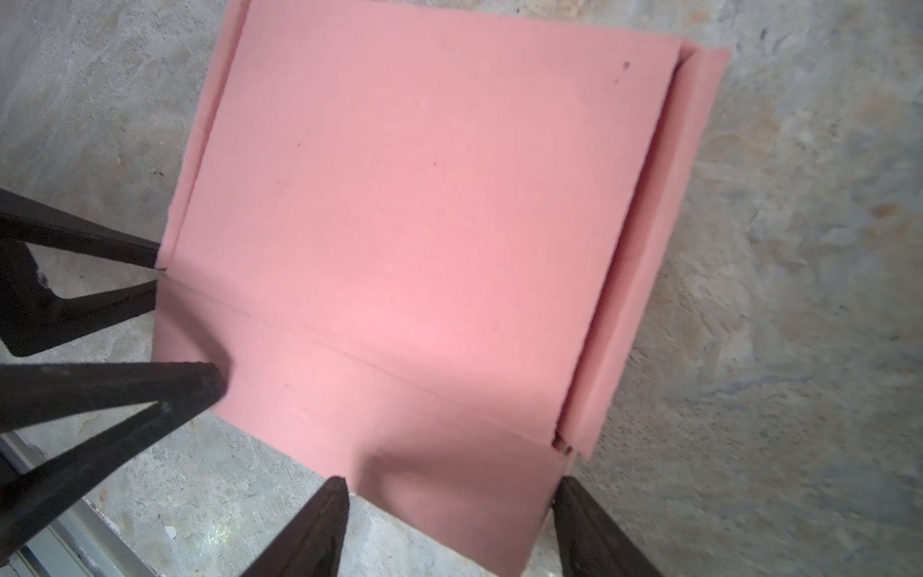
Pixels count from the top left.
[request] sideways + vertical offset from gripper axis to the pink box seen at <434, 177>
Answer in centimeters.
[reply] You'd move 0.2 cm to the left and 7.7 cm up.
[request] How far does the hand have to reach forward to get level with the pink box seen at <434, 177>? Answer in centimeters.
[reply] It's 4.1 cm.
